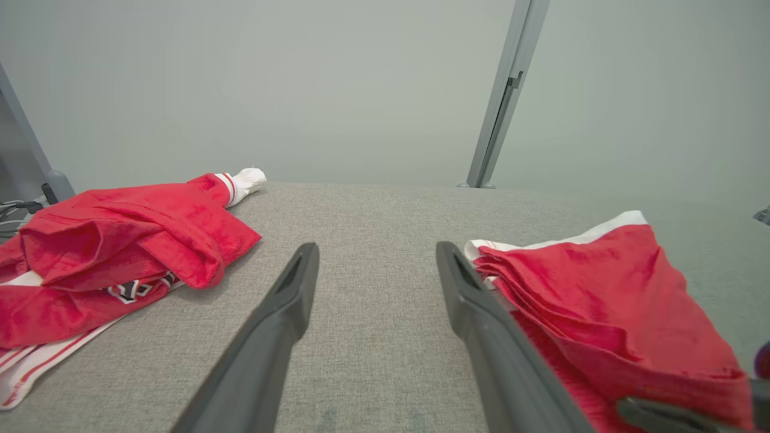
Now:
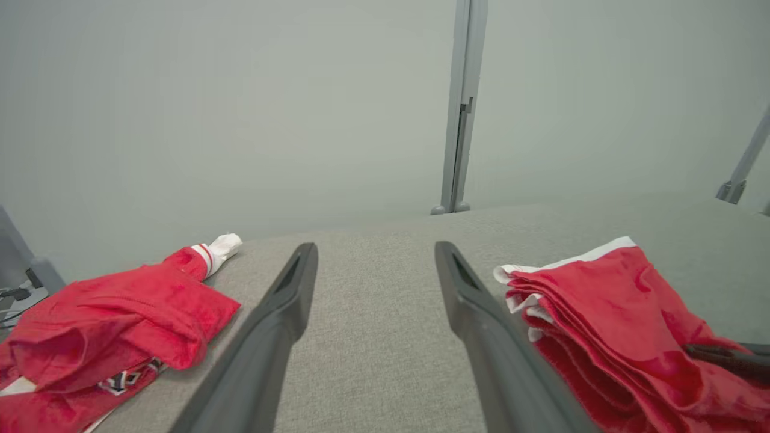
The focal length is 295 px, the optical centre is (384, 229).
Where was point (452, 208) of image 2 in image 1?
[478, 184]
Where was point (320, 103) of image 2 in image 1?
[362, 51]
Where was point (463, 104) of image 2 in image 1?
[511, 78]
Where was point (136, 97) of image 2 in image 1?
[173, 15]
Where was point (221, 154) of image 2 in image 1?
[251, 90]
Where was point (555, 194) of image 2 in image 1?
[585, 191]
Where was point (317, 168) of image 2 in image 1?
[348, 122]
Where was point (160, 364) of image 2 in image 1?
[174, 281]
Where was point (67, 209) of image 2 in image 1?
[89, 125]
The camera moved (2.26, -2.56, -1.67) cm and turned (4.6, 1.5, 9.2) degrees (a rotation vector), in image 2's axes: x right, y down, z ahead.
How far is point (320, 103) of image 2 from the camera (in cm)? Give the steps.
In image 1: (362, 51)
Lens distortion: small
Corrected for the turn = (362, 51) rotated by (-4.6, -1.5, -9.2) degrees = (330, 87)
Shift in y = 87 − 103 = -16 px
Pixels from centre = 87 − 229 = -142 px
Depth = (focal length × move down − pixels from centre × move ahead) / shift = (295 × (-2.56) − (-142) × (-1.67)) / (-16) = (-755.2 − 237.14) / (-16) = -992.34 / (-16) = 62.0 cm
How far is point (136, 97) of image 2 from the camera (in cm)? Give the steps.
In image 1: (173, 15)
Lens distortion: too large to triangulate
Depth by eye ≈ 53.5 cm
